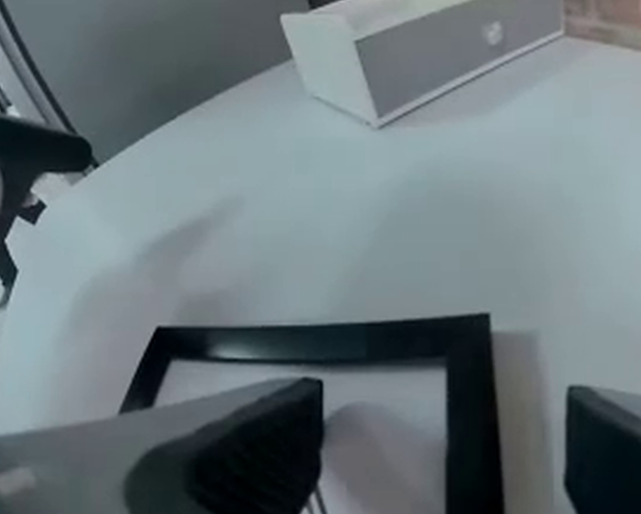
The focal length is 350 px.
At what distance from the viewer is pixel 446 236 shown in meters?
0.159

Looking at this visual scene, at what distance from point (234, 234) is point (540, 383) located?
0.189 meters

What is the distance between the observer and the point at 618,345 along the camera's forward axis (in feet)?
0.305

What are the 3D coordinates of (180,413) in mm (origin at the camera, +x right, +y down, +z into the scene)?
(-27, 29, 68)

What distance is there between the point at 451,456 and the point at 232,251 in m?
0.166

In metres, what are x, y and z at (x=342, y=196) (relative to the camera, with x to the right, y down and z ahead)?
(0.012, -0.035, 0.213)

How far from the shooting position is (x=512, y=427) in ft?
0.317

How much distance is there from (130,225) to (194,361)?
19.0 centimetres

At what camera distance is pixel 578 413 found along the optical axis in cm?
6.7

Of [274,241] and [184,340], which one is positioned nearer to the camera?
[184,340]

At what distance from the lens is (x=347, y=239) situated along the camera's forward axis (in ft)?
0.611

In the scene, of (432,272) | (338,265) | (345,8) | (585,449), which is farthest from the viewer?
(345,8)

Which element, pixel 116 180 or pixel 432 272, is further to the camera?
pixel 116 180

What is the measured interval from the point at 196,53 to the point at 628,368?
0.738m

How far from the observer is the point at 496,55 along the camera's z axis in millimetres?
250

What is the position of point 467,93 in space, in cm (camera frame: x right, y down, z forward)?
(10.9, -12.9, 24.3)

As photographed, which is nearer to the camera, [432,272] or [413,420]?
[413,420]

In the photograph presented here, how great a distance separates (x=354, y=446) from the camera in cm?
11.1

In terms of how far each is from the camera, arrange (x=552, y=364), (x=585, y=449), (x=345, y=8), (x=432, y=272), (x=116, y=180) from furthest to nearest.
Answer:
(x=116, y=180), (x=345, y=8), (x=432, y=272), (x=552, y=364), (x=585, y=449)

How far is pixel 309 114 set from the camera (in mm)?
320

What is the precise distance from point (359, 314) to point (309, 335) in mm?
24

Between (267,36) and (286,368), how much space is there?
26.82 inches

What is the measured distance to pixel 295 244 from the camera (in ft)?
0.658
